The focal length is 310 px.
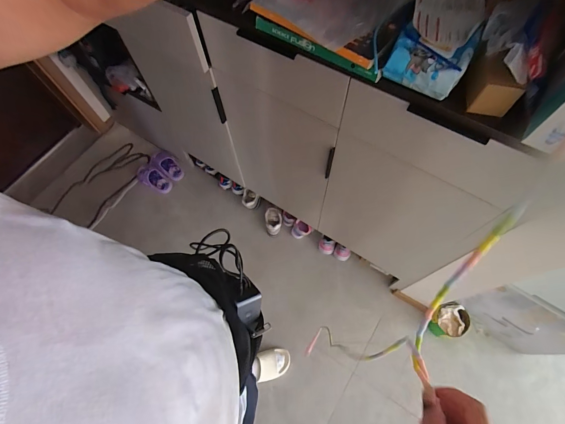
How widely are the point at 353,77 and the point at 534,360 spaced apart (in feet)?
4.863

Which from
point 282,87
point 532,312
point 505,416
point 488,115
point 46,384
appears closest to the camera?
point 46,384

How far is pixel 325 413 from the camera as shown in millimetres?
1280

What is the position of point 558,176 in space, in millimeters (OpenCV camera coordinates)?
(459, -59, 519)

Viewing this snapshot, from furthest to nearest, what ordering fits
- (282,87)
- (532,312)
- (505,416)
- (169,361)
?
1. (505,416)
2. (532,312)
3. (282,87)
4. (169,361)

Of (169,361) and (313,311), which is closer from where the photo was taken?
(169,361)

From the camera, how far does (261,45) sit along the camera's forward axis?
2.243ft

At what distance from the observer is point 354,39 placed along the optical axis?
560mm

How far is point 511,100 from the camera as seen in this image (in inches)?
19.80

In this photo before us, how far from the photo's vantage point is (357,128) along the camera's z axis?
725 mm

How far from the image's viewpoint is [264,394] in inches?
51.70

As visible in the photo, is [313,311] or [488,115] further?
[313,311]

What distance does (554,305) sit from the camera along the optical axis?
0.926 meters

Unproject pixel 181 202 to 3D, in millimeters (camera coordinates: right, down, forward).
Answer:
(-557, -55, 1723)

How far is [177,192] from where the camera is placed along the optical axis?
5.669 ft

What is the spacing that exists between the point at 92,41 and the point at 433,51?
4.145ft

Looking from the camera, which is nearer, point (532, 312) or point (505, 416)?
point (532, 312)

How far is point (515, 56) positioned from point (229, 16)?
0.548 metres

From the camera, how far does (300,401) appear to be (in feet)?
4.283

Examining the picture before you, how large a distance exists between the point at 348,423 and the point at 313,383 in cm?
19.6

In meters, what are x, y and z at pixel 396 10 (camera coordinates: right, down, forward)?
(0.214, -0.378, 0.586)

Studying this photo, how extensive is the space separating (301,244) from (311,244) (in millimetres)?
51

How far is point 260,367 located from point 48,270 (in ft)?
3.974
